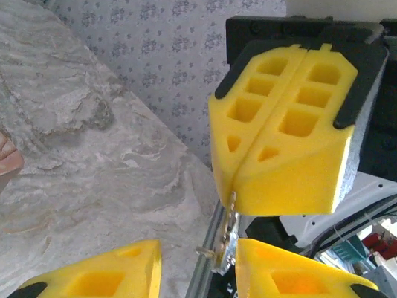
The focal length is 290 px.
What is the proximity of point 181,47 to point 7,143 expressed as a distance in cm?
54.9

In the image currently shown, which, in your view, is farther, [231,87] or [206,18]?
[206,18]

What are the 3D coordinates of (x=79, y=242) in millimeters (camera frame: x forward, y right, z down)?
(369, -152, 120)

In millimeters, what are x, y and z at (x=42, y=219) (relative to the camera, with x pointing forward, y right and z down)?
(355, -192, 87)

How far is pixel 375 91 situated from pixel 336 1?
0.176 ft

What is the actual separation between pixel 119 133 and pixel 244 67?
1.668 feet

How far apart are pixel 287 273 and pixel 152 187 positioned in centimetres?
49.3

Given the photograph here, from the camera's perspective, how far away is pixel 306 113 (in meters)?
0.093

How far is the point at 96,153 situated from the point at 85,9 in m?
0.487

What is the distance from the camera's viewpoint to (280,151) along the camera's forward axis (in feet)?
0.285

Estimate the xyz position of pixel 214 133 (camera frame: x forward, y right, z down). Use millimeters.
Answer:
(98, 5, -5)

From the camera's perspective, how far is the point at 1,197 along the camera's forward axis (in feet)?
1.099

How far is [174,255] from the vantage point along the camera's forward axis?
0.476 m

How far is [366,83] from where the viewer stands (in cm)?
9.2

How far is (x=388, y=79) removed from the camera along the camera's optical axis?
0.125 m

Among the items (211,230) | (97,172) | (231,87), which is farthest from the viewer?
(211,230)

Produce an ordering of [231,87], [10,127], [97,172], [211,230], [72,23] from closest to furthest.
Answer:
[231,87] < [10,127] < [97,172] < [211,230] < [72,23]

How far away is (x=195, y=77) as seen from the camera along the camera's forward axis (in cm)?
76.6

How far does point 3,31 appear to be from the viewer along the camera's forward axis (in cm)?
53.6

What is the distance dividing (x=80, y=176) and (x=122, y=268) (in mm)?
405

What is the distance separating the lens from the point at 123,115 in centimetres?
64.1

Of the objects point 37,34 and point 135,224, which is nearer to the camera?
point 135,224

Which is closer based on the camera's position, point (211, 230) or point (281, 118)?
point (281, 118)
